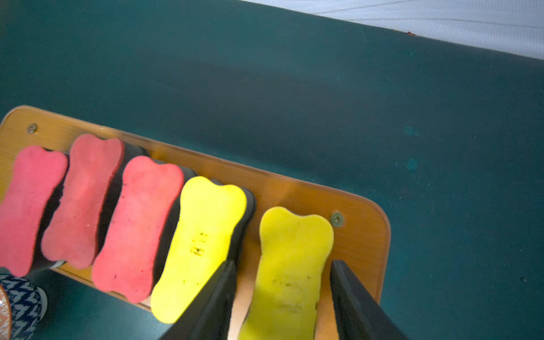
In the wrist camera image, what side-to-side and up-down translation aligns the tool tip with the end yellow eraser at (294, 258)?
0.4 centimetres to the right and 1.0 centimetres up
